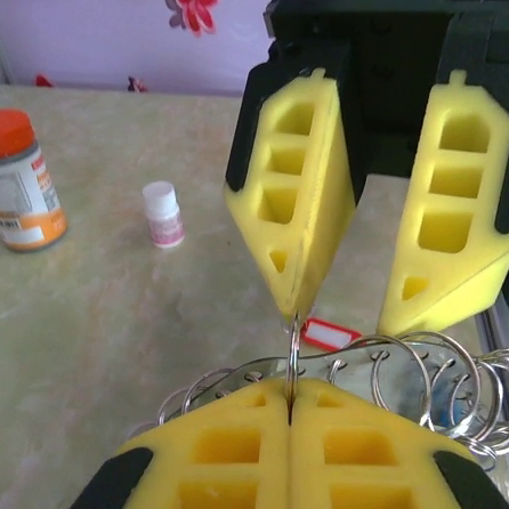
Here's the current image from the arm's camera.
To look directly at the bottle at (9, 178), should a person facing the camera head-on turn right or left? right
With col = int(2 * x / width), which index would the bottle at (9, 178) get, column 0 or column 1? column 0
